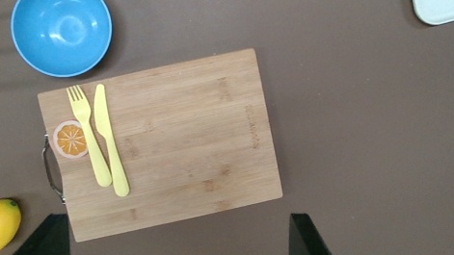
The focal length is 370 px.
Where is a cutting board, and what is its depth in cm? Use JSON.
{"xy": [191, 120], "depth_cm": 56.1}
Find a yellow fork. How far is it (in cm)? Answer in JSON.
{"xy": [79, 103], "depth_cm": 54.6}
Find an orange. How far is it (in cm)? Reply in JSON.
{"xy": [68, 137], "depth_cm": 55.1}
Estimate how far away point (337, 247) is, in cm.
60.4
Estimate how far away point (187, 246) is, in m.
0.591
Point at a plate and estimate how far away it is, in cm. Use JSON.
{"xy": [62, 24], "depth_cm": 53.8}
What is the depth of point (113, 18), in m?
0.557
